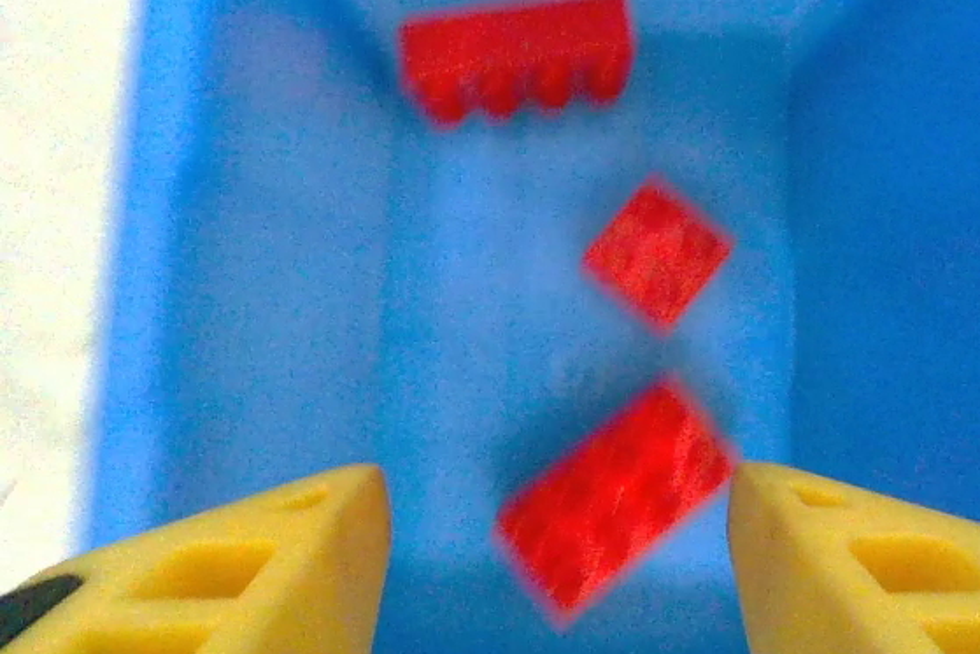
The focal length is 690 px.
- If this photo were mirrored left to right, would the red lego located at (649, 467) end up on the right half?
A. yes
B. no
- B
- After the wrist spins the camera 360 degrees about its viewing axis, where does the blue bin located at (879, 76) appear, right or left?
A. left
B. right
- B
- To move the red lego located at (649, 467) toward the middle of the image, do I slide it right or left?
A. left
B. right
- A
